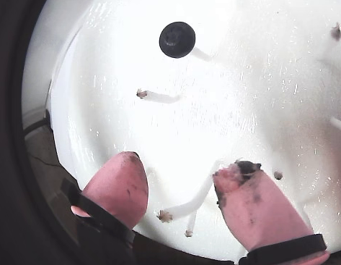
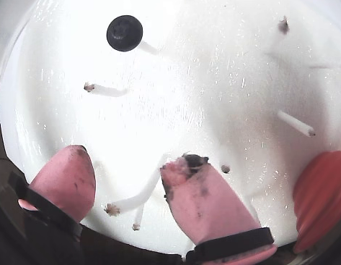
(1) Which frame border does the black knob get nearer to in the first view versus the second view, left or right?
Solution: right
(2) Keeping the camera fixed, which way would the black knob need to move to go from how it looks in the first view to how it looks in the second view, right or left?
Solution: left
